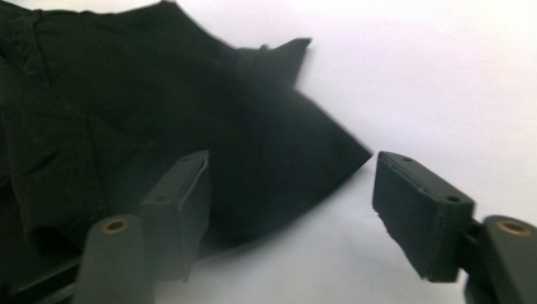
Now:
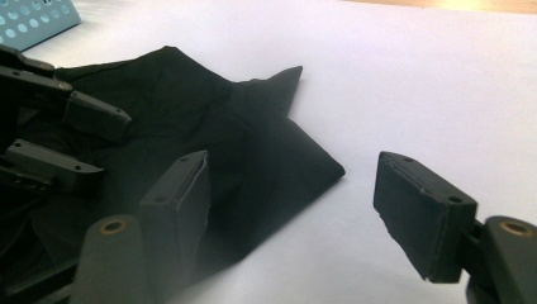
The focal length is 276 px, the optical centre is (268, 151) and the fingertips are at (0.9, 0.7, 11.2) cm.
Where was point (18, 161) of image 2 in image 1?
out of view
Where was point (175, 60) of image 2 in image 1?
[174, 18]
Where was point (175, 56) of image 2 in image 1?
[174, 14]
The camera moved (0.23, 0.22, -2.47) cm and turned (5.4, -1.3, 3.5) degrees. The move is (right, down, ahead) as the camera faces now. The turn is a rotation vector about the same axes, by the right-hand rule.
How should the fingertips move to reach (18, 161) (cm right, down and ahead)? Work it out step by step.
Match in image 1: out of view, so can't triangulate
Depth ≈ 15.3 cm
Right of the camera = (x − centre x) × depth ÷ focal length = (18 − 268) × 15.3 ÷ 276 = -13.9 cm
Down from the camera = (y − centre y) × depth ÷ focal length = (161 − 151) × 15.3 ÷ 276 = 0.6 cm
From the fingertips = (right, down, depth) − fingertips = (-13.9, 0.6, 15.3) − (0.9, 0.7, 11.2) = (-14.8, -0.1, 4.1) cm
Between the fingers? no
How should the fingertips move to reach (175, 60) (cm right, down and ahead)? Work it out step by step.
Match in image 1: (174, 18)
Lens distortion: small
Corrected for the turn = (174, 18) rotated by (-5.4, 1.3, -3.5) degrees = (178, 55)
Disparity in y = 55 − 60 = -5 px, too small to triangulate
Depth ≈ 26.5 cm
Right of the camera = (x − centre x) × depth ÷ focal length = (175 − 268) × 26.5 ÷ 276 = -8.9 cm
Down from the camera = (y − centre y) × depth ÷ focal length = (60 − 151) × 26.5 ÷ 276 = -8.7 cm
From the fingertips = (right, down, depth) − fingertips = (-8.9, -8.7, 26.5) − (0.9, 0.7, 11.2) = (-9.8, -9.4, 15.3) cm
Between the fingers? no
